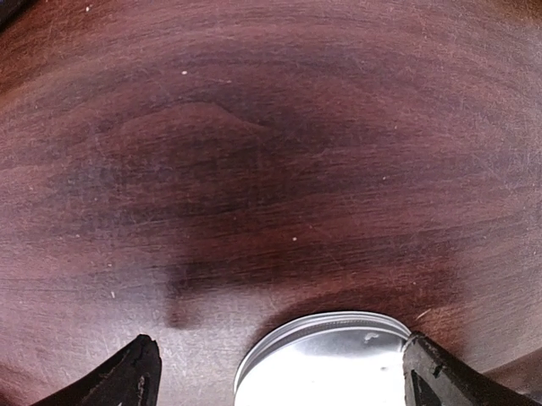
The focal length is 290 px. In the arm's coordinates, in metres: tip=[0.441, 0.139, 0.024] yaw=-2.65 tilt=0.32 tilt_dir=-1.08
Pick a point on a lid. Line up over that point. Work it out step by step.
Lid: at (340, 356)
Going straight down, the gripper lands at: (279, 354)
Offset right in the picture ≈ 0.021 m
Offset up in the picture ≈ -0.002 m
Picture right, in the arm's axes = (cos(yaw), sin(yaw)) = (cos(-2.65), sin(-2.65)) = (-0.882, -0.472)
Picture up, in the arm's axes = (-sin(yaw), cos(yaw)) = (0.472, -0.882)
Move = offset right × picture right + offset up × picture up = 0.021 × (-0.882, -0.472) + (-0.002) × (0.472, -0.882) = (-0.019, -0.008) m
Goal = tip + move = (0.441, 0.139) + (-0.019, -0.008) = (0.422, 0.131) m
Distance to move = √((-0.019)² + (-0.008)²) = 0.021 m
Lined up to begin with (within 0.02 m)? 0.021 ≥ 0.02, so no
